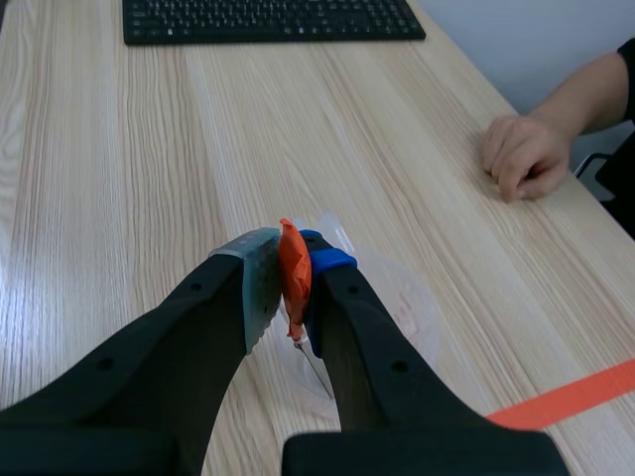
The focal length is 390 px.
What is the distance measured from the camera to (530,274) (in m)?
0.354

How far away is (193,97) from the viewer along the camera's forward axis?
0.437 meters

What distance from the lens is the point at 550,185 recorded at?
1.300ft

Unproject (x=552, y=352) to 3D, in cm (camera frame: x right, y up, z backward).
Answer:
(18.5, -9.5, -31.2)

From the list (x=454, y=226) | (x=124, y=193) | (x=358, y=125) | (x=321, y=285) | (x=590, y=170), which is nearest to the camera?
(x=321, y=285)

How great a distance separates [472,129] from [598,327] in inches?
10.09

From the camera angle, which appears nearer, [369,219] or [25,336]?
[25,336]

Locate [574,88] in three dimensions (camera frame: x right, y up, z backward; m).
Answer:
(0.308, 0.181, -0.470)

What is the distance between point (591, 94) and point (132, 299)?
549 millimetres

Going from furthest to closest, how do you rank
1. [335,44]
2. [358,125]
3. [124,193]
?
[335,44] > [358,125] > [124,193]

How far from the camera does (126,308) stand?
11.39 inches

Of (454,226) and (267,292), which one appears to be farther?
(454,226)

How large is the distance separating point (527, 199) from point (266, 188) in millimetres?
274

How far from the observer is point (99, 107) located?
41.0cm

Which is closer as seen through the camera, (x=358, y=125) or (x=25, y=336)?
(x=25, y=336)

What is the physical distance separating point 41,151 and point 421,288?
0.377 metres

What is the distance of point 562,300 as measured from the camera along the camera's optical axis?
34.1 cm

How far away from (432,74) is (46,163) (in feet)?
1.529

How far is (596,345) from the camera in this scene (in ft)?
1.050

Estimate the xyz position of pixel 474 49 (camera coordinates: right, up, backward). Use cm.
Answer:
(26.8, 33.2, -68.3)

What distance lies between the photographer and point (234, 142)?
40.5 centimetres

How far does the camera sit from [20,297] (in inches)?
11.19

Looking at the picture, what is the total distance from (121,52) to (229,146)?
0.214 m
